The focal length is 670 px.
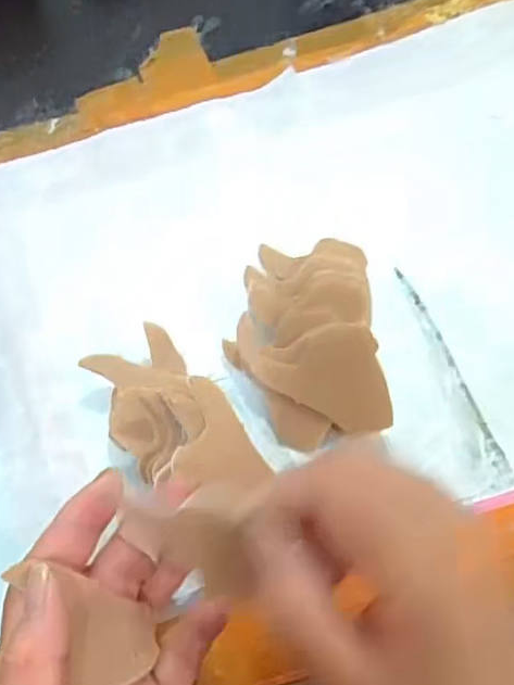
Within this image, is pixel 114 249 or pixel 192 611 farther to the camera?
pixel 114 249

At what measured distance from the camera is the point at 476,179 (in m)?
0.424

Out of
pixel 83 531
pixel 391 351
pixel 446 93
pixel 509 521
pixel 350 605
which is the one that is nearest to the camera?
pixel 350 605

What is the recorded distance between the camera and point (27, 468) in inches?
12.65

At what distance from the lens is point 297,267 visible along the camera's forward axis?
36.6cm

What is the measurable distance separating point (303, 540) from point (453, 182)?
0.937ft

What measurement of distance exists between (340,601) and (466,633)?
35mm

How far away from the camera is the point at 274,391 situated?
327 millimetres

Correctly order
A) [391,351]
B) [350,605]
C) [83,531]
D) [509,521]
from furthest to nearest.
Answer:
[391,351], [509,521], [83,531], [350,605]

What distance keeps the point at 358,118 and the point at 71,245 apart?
18.5 cm

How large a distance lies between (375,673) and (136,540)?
9.9cm

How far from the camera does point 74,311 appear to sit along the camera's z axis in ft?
1.201

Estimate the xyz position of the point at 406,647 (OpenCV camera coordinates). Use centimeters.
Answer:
(4.4, 9.0, 19.1)

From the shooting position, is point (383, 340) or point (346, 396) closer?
point (346, 396)

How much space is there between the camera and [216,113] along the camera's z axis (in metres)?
0.422

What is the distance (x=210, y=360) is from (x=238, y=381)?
2.0 cm

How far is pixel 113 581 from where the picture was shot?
239 mm

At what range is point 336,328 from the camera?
0.323 meters

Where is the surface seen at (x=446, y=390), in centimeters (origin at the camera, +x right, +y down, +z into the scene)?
(9.4, 2.6, 35.2)

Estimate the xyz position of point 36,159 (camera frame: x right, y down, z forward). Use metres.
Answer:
(-0.132, -0.108, 0.407)

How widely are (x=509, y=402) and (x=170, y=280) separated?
189mm

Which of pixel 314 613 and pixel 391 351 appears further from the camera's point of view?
pixel 391 351

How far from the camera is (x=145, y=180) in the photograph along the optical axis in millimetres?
406
